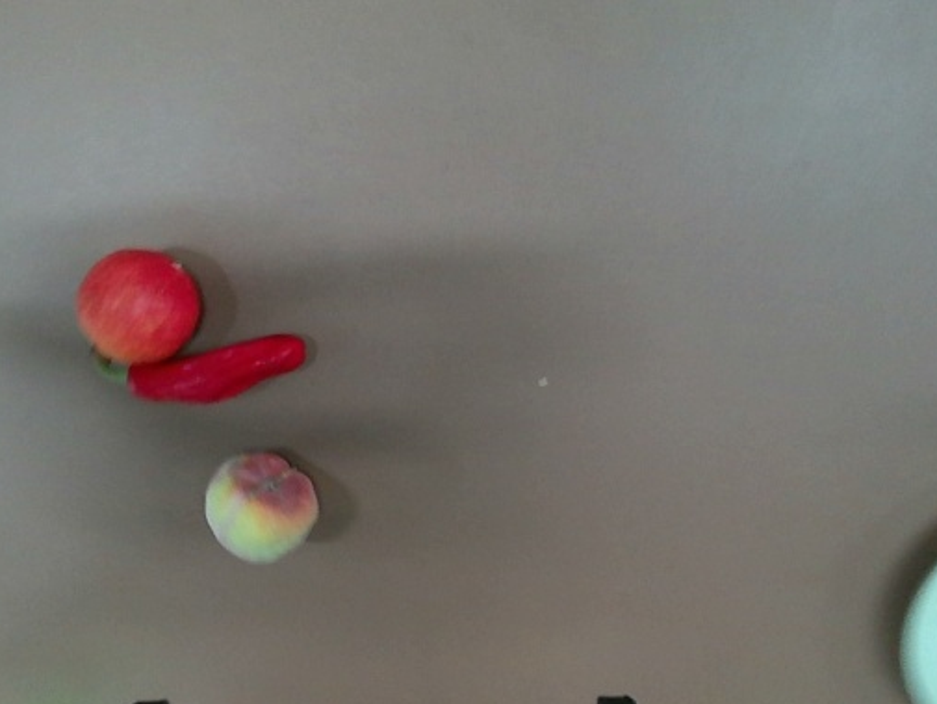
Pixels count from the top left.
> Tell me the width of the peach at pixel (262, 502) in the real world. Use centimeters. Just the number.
7.9
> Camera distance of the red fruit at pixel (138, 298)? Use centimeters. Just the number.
48.2
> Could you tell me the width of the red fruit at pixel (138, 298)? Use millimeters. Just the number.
83
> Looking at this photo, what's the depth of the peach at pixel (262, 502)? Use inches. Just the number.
20.2
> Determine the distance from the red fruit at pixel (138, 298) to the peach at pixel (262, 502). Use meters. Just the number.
0.163
